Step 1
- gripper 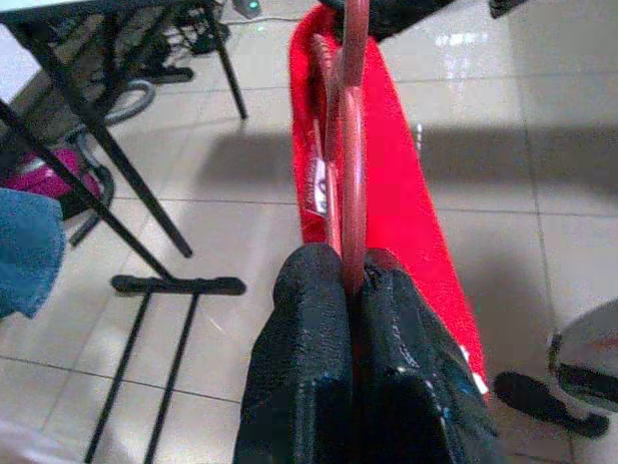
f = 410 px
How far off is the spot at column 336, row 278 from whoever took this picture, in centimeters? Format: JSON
{"estimate_cm": 7.7}
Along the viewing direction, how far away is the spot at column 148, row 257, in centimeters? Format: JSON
{"estimate_cm": 98.3}
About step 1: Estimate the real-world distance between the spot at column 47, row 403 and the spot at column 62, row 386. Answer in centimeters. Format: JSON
{"estimate_cm": 4.7}
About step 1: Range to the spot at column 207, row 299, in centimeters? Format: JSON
{"estimate_cm": 105.6}
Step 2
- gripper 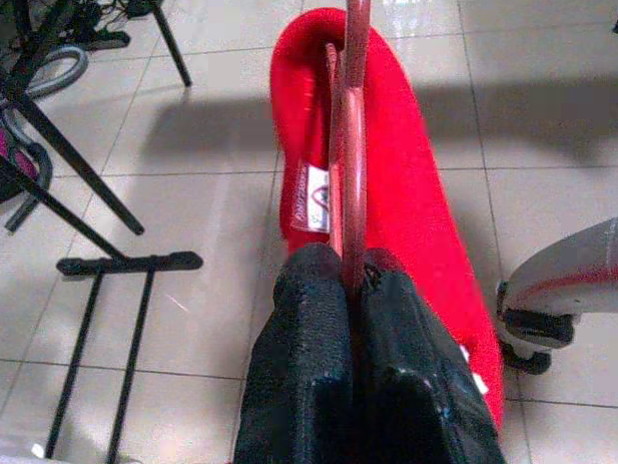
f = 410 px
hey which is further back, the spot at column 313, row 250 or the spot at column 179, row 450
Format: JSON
{"estimate": "spot at column 179, row 450"}
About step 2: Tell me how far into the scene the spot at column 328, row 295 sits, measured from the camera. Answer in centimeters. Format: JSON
{"estimate_cm": 6.9}
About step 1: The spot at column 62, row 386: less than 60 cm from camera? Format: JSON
{"estimate": false}
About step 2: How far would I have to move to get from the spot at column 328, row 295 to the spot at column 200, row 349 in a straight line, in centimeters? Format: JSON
{"estimate_cm": 92.5}
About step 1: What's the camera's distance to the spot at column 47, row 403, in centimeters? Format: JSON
{"estimate_cm": 99.8}
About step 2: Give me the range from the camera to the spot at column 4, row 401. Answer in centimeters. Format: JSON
{"estimate_cm": 94.2}
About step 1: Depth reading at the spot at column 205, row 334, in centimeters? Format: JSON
{"estimate_cm": 100.3}
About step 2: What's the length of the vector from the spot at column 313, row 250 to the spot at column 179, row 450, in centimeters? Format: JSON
{"estimate_cm": 90.5}
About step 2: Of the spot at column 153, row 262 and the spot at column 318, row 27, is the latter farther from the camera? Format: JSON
{"estimate": false}
